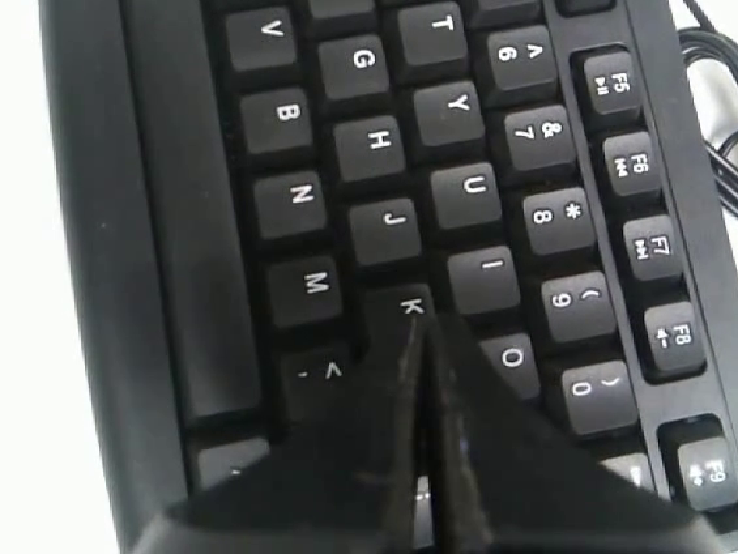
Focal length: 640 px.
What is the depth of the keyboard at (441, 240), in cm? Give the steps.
Actual size ≈ 14.8 cm
Edge pixels: (68, 240), (726, 240)
Size in the image = 726 − 68 = 658 px
Distance = focal length × actual size ÷ size in the image = 640 × 14.8 ÷ 658 = 14.4 cm
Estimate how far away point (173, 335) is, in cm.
13.8
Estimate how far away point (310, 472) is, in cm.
6.5
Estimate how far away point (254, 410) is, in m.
0.135
